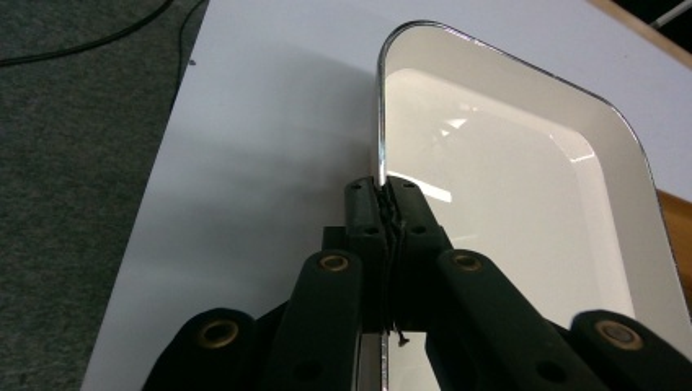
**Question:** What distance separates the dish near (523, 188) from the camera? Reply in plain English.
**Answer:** The camera sees the dish near (523, 188) at a depth of 17.2 cm.

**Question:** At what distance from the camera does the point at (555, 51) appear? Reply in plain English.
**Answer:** Relative to the camera, the point at (555, 51) sits at a depth of 29.1 cm.

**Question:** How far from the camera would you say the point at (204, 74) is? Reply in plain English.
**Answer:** The distance between the lens and the point at (204, 74) is 14.4 cm.

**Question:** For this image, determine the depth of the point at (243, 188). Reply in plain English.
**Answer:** The camera sees the point at (243, 188) at a depth of 13.4 cm.

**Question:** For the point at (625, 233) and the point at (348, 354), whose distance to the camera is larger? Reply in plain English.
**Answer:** Of the point at (625, 233) and the point at (348, 354), the one sitting further away is the point at (625, 233).

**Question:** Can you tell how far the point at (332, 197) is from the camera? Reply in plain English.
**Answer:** In this image, the depth of the point at (332, 197) is roughly 14.9 cm.

